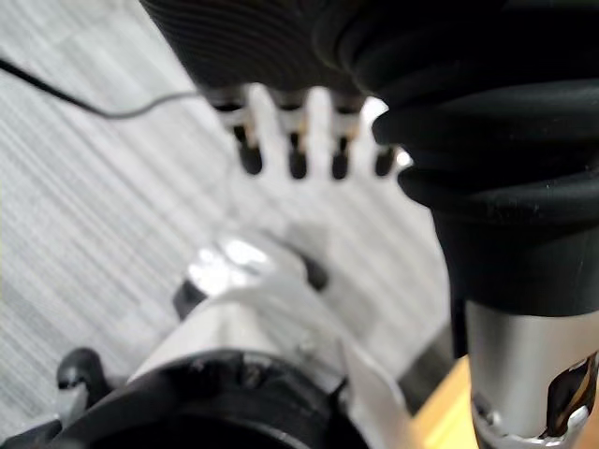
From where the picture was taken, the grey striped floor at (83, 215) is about 51.2 cm away.
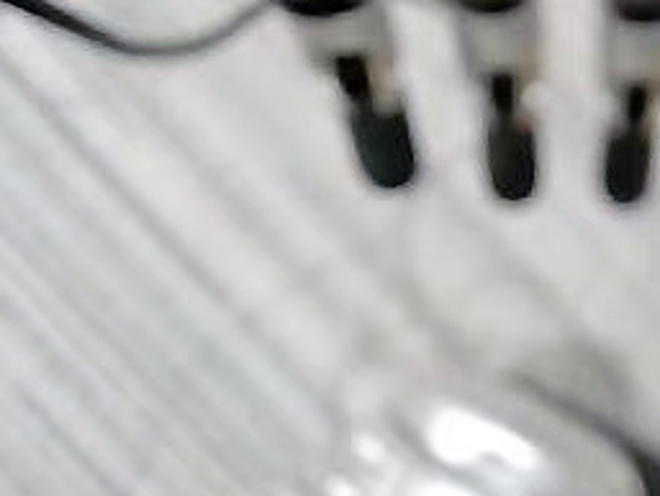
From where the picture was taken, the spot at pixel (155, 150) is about 60.6 cm away.
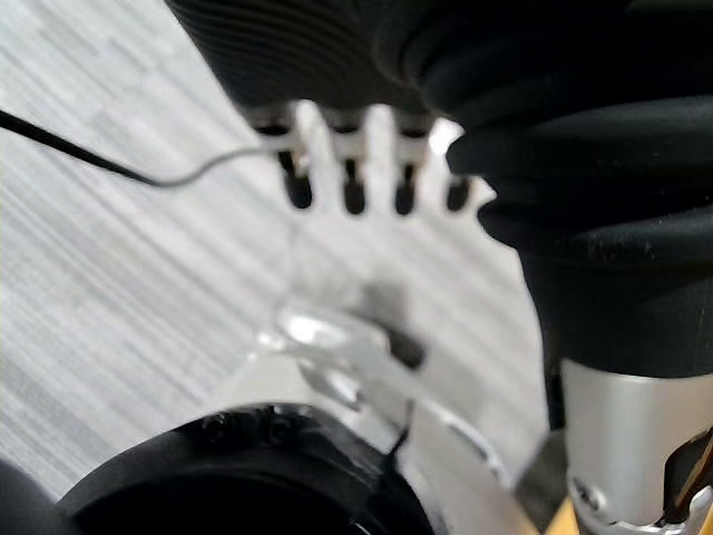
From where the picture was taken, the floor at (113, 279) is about 52.8 cm away.
